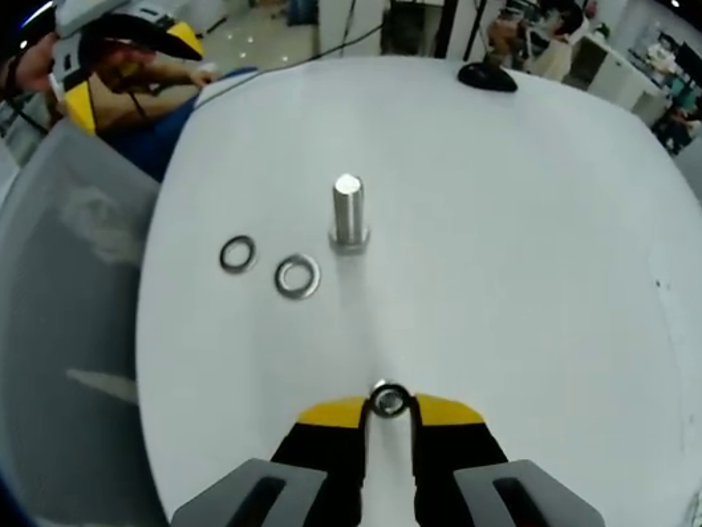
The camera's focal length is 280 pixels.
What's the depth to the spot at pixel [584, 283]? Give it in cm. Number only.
20.0
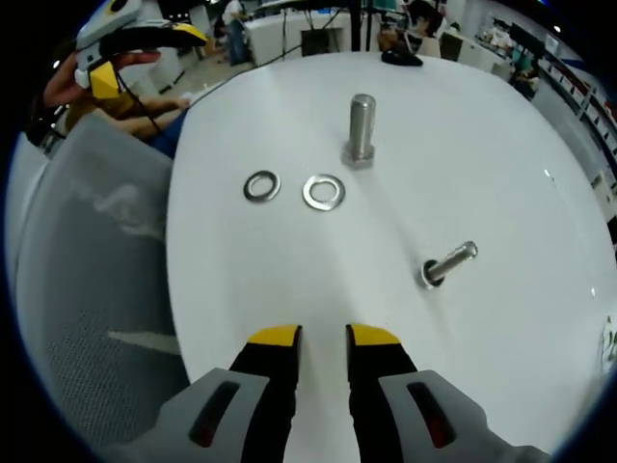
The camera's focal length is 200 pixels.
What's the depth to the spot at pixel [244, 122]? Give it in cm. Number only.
22.9
